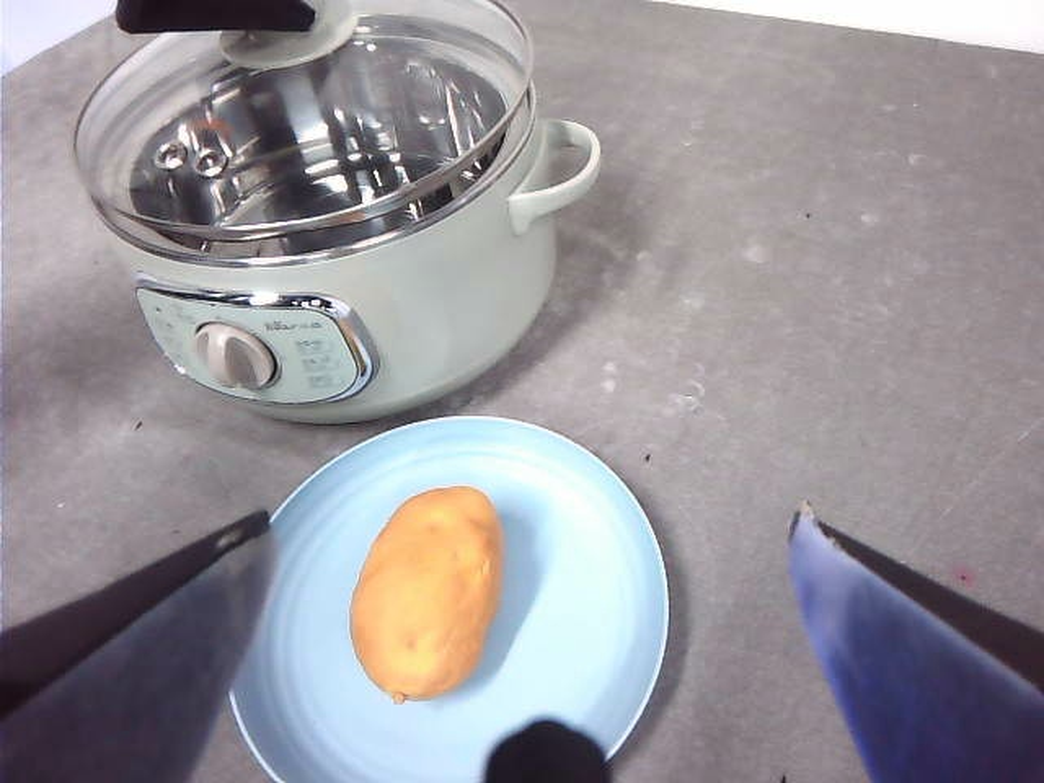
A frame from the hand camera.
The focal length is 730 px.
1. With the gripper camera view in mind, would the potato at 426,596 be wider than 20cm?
No.
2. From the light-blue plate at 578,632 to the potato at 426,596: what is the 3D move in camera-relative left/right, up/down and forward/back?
Left by 6.4cm, up by 2.8cm, back by 4.1cm.
